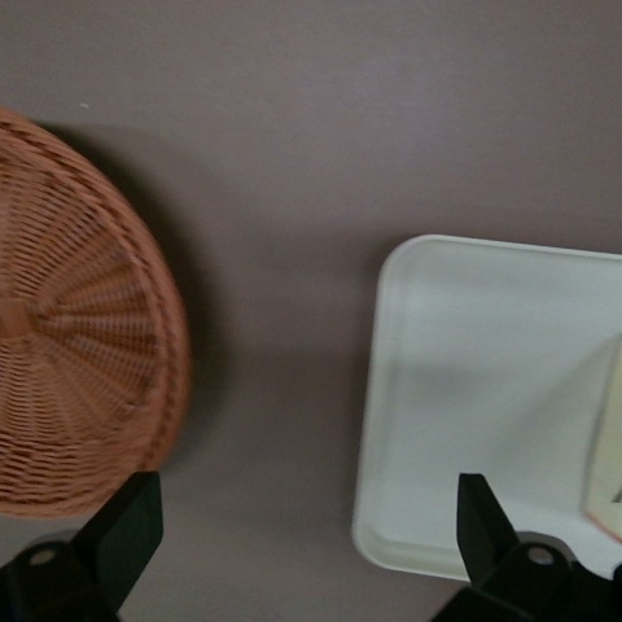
Is the tray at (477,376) left or right of the gripper, and by how much? Give it in cm. Round it. Positive means left.
Answer: -10
How far forward is the tray, measured from the fingertips along where the gripper points? Give it in cm. Round it.
Answer: 19
